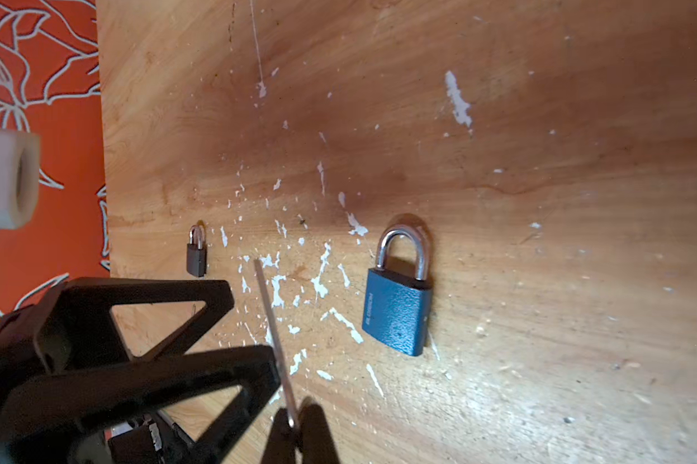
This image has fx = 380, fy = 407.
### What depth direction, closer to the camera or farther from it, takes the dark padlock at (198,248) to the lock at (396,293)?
closer

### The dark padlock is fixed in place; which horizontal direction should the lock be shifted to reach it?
left

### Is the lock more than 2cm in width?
yes

